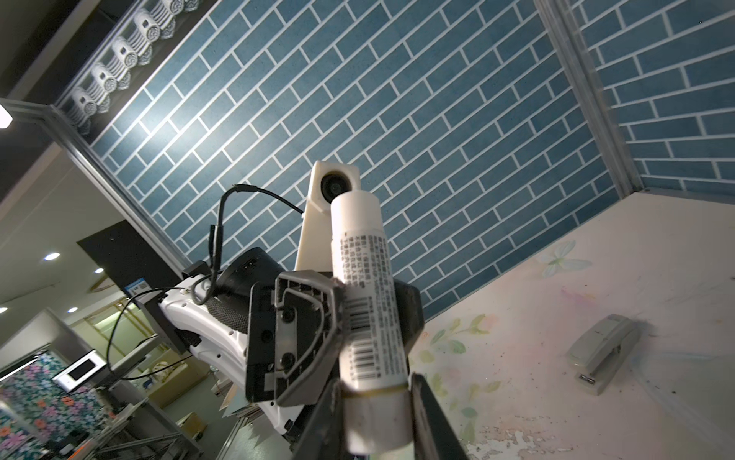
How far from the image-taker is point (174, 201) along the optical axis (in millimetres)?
668

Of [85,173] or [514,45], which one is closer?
[514,45]

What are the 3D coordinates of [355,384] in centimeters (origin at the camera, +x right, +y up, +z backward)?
(-0.6, -4.6, -9.0)

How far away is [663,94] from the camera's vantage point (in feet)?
1.477

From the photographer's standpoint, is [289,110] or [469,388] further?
[289,110]

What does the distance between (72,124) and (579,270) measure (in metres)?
1.167

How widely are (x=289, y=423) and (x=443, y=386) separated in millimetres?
271

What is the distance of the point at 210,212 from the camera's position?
0.673 metres

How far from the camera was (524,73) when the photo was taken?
1.868 ft

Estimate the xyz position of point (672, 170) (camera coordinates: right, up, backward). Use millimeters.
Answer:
(592, 133, -514)

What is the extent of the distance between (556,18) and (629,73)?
0.172 m

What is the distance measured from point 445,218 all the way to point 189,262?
2.291ft

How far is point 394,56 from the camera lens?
56.9 centimetres

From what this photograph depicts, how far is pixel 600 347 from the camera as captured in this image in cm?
32.6

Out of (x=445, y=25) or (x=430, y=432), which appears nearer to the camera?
(x=430, y=432)

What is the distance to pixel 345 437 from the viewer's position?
87 millimetres

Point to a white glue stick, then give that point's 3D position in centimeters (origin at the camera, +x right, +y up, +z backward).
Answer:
(361,258), at (-0.5, -0.7, -10.4)

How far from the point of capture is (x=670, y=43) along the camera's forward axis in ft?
1.322
